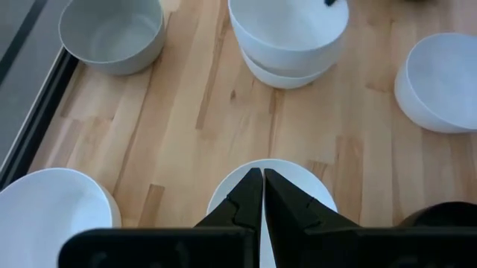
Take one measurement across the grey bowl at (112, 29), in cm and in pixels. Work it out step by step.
True size ≈ 15.4 cm
Edge pixels: (60, 37), (165, 37)
Size in pixels = 165 − 60 = 105 px
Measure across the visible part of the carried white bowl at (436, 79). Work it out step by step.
True size ≈ 15.1 cm
Edge pixels: (436, 34), (436, 131)
Size in pixels = 131 − 34 = 97 px
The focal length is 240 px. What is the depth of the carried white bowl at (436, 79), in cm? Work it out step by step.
Depth = focal length × true size ÷ size in pixels = 240 × 15.1 ÷ 97 = 37.4 cm
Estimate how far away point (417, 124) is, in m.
0.38
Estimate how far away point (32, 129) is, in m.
0.36
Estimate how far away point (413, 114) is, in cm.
36.4
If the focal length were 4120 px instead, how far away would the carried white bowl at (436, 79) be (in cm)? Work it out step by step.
Depth = focal length × true size ÷ size in pixels = 4120 × 15.1 ÷ 97 = 641.4 cm
